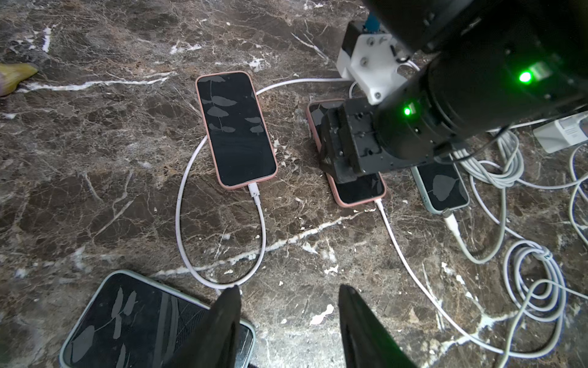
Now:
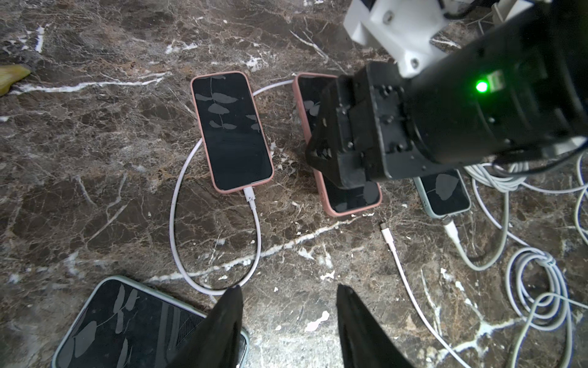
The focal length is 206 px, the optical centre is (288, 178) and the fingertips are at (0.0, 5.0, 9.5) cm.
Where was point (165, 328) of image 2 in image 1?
[173, 321]
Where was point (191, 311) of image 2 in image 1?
[198, 304]
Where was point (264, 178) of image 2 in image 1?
[268, 175]
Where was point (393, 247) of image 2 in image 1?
[395, 241]
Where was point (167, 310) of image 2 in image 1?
[175, 303]
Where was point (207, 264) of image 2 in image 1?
[213, 258]
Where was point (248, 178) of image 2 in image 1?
[252, 174]
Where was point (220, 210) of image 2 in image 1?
[224, 205]
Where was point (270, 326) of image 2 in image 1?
[276, 319]
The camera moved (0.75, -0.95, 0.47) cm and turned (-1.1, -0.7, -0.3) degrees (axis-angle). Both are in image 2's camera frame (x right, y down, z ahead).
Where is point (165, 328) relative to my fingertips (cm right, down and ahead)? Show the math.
In image 1: (173, 321)
Lens distortion: small
With the camera's turn undone = (173, 321) rotated by (1.1, 0.7, 0.3) degrees = (177, 314)
Parallax in y = 314 - 328 = -14 px
Pixels from centre = 314 - 178 = 136 px
Depth = (focal length * move down - pixels from centre * move ahead) / parallax = (206 * (-0.95) - 136 * 0.47) / (-14) = (-195.7 - 63.92) / (-14) = -259.62 / (-14) = 18.5 cm
Right of the camera: about -11.1 cm
Down from the camera: about 12.6 cm
Offset = (right, down, depth) - fingertips = (-11.1, 12.6, 18.5) - (0.0, 5.0, 9.5) = (-11.1, 7.6, 9.0) cm
Between the fingers? no
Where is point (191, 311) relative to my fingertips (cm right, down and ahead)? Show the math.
In image 1: (198, 304)
Lens distortion: small
With the camera's turn undone = (198, 304) rotated by (1.1, 0.7, 0.3) degrees = (201, 298)
Parallax in y = 298 - 311 = -13 px
Pixels from centre = 298 - 178 = 120 px
Depth = (focal length * move down - pixels from centre * move ahead) / parallax = (206 * (-0.95) - 120 * 0.47) / (-13) = (-195.7 - 56.4) / (-13) = -252.1 / (-13) = 19.4 cm
Right of the camera: about -9.2 cm
Down from the camera: about 11.7 cm
Offset = (right, down, depth) - fingertips = (-9.2, 11.7, 19.4) - (0.0, 5.0, 9.5) = (-9.2, 6.7, 9.9) cm
Between the fingers? no
